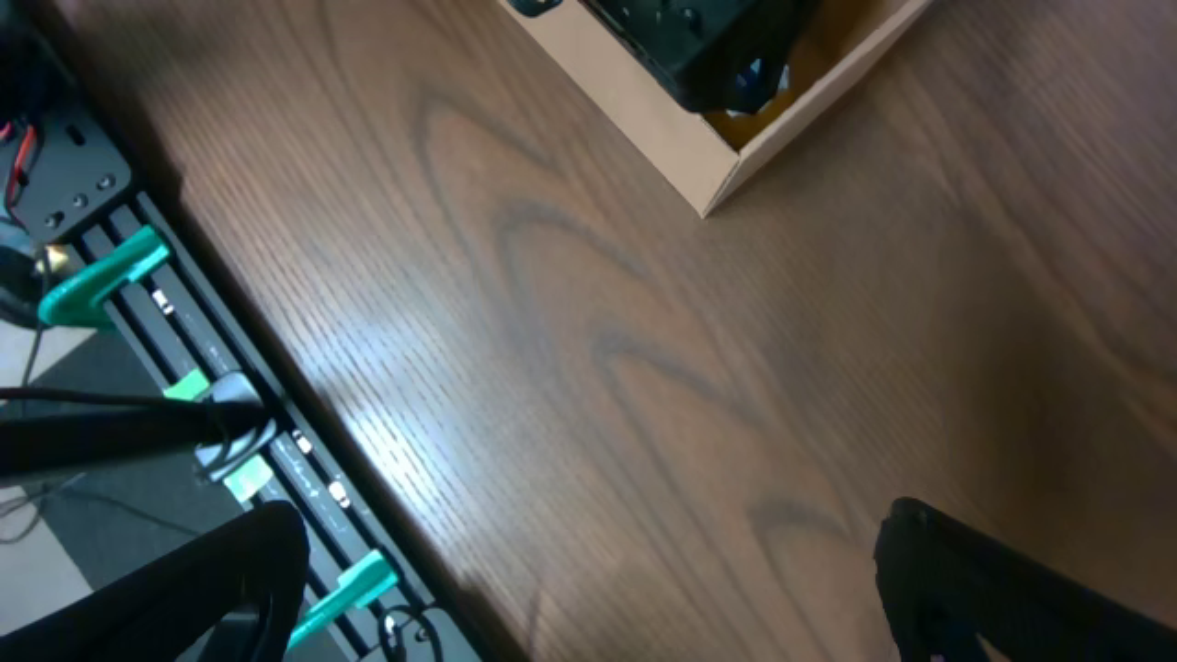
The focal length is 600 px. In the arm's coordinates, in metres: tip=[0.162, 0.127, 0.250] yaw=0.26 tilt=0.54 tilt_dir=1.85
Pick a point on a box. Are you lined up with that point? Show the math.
Box: at (708, 162)
Where the gripper would land: (589, 435)
Offset right in the picture ≈ 0.058 m
Offset up in the picture ≈ 0.136 m
Picture right, in the arm's axes = (cos(yaw), sin(yaw)) = (cos(0.26), sin(0.26)) = (0.966, 0.257)
Picture up, in the arm's axes = (-sin(yaw), cos(yaw)) = (-0.257, 0.966)
Move = offset right * picture right + offset up * picture up = 0.058 * (0.966, 0.257) + 0.136 * (-0.257, 0.966) = (0.021, 0.146) m
Target = tip + move = (0.162, 0.127) + (0.021, 0.146) = (0.183, 0.273) m
Length of the move = sqrt(0.021^2 + 0.146^2) = 0.148 m
Lined up (within 0.02 m)? 0.148 >= 0.02, so no
